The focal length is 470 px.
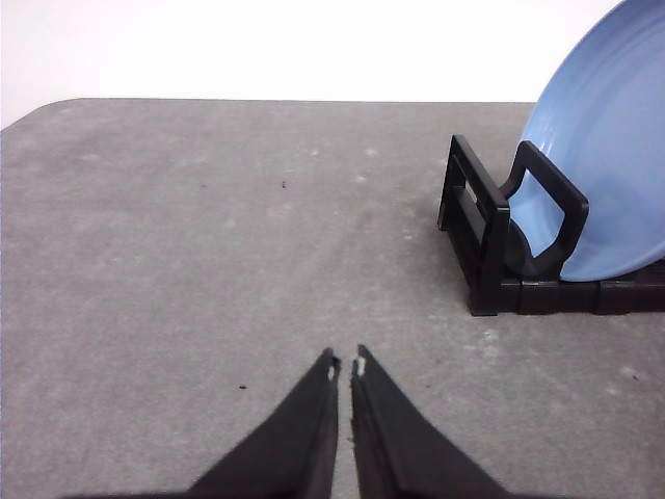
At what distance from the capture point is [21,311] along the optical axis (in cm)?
30.4

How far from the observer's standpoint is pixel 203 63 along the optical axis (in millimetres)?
664

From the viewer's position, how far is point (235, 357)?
0.899 feet

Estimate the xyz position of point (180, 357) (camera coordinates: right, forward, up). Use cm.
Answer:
(-9.6, 27.3, -6.2)

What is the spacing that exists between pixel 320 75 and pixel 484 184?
0.454 metres

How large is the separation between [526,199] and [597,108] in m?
0.082

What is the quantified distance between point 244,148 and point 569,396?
41.8cm

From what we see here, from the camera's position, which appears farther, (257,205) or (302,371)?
(257,205)

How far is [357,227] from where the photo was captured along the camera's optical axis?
39.9cm

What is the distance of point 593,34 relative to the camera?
348 millimetres

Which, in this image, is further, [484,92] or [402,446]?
[484,92]

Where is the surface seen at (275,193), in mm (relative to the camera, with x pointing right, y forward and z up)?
(-67, 447, 52)

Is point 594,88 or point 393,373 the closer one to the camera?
point 393,373

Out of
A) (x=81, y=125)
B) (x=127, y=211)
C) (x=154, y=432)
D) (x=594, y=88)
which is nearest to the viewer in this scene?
(x=154, y=432)

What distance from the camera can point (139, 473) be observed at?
214 mm

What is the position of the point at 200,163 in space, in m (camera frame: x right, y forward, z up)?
(-0.155, 0.503, 0.091)

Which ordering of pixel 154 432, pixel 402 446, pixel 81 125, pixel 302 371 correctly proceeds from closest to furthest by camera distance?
pixel 402 446 < pixel 154 432 < pixel 302 371 < pixel 81 125

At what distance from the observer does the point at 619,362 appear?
0.910 feet

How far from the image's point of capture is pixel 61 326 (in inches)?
11.50

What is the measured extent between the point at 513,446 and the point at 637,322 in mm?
140

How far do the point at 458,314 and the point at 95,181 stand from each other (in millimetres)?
369

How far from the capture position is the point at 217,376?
0.262 m

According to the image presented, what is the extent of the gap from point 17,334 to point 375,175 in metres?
0.332
